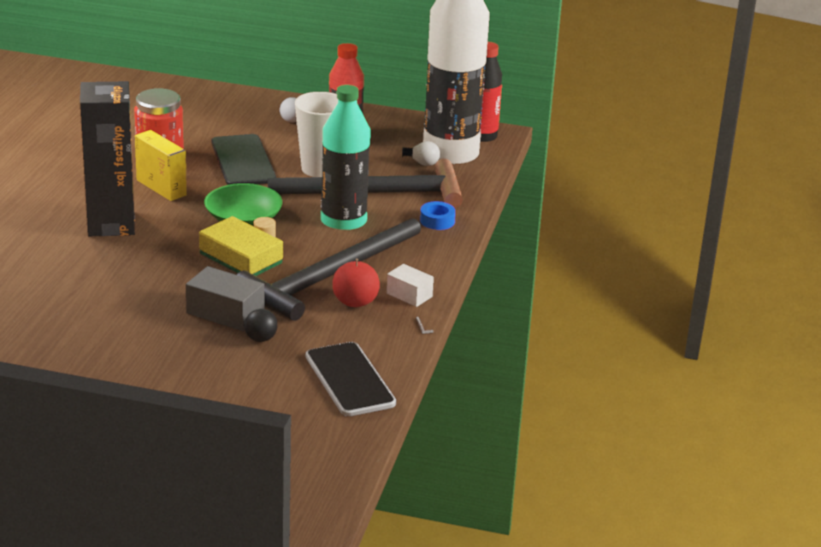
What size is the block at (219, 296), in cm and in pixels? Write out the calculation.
Physical span ~ 9.8 cm
Endpoints: (186, 286), (257, 309)
Apparent span = sqrt((257 - 186)**2 + (309 - 286)**2) = 75 px
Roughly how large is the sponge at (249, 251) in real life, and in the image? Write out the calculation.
Physical span ~ 11.3 cm
Endpoints: (204, 229), (276, 265)
Apparent span = sqrt((276 - 204)**2 + (265 - 229)**2) = 80 px
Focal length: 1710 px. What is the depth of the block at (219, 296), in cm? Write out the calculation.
Depth = focal length * physical span / apparent span = 1710 * 9.8 / 75 = 223.4 cm
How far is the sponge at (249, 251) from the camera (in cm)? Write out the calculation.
Depth = focal length * physical span / apparent span = 1710 * 11.3 / 80 = 241.5 cm
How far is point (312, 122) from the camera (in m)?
2.531
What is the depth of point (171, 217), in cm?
245.9
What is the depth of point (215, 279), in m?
2.229
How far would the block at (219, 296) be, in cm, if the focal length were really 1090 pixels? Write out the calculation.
Depth = focal length * physical span / apparent span = 1090 * 9.8 / 75 = 142.4 cm
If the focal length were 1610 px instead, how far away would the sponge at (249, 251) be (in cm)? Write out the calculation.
Depth = focal length * physical span / apparent span = 1610 * 11.3 / 80 = 227.4 cm
